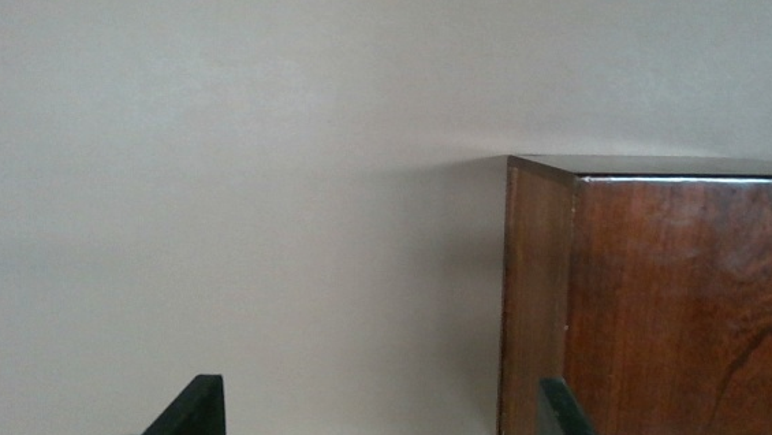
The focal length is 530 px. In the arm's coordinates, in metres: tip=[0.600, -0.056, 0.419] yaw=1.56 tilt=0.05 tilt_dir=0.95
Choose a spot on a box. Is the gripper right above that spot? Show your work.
Box: pixel (694, 323)
Spot straight below the gripper: (387, 217)
Offset right in the image ≈ 0.229 m
Offset up in the image ≈ -0.058 m
Image right, in the arm's axes = (cos(yaw), sin(yaw)) = (cos(1.56), sin(1.56)) = (0.011, 1.000)
Image up, in the arm's axes = (-sin(yaw), cos(yaw)) = (-1.000, 0.011)
Move = offset right × image right + offset up × image up = 0.229 × (0.011, 1.000) + (-0.058) × (-1.000, 0.011) = (0.061, 0.228) m
Goal = tip + move = (0.600, -0.056) + (0.061, 0.228) = (0.661, 0.172) m
Length of the move = √(0.061² + 0.228²) = 0.236 m
Lined up (within 0.02 m)? 0.236 ≥ 0.02, so no
